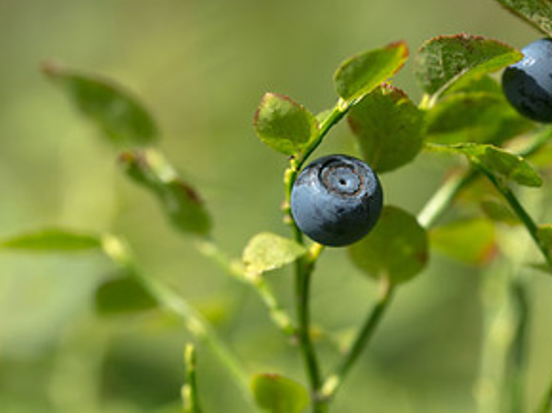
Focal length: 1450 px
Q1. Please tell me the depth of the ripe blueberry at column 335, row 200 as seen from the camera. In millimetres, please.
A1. 120 mm

